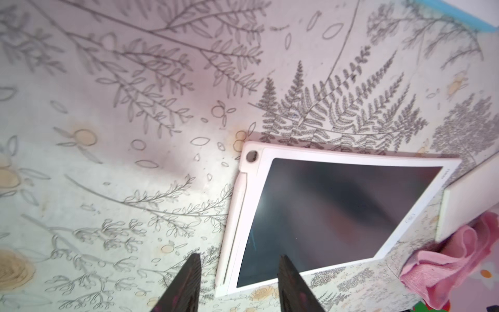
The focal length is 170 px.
* **fingertips to the pink cloth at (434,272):** right by 33.1 centimeters, down by 20.8 centimeters, forward by 12.6 centimeters
* **the tablet distance along gripper axis:** 6.3 centimeters
* **sideways offset of the tablet from fingertips:** right by 7.3 centimeters
